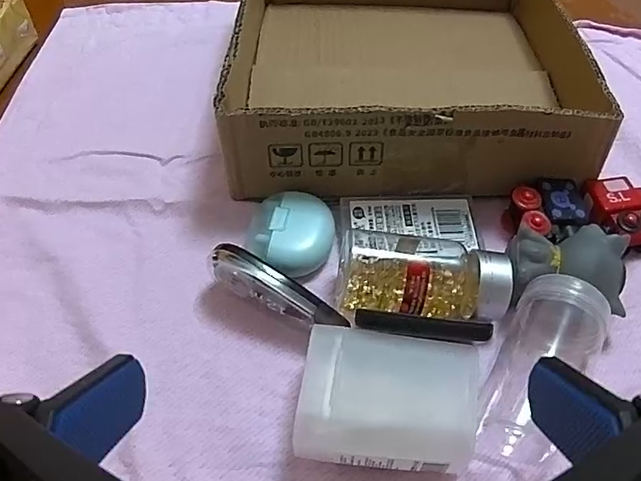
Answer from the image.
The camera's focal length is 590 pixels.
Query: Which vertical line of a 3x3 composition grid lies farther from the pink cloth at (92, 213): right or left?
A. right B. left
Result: A
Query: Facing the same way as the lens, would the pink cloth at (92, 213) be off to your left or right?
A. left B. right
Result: A
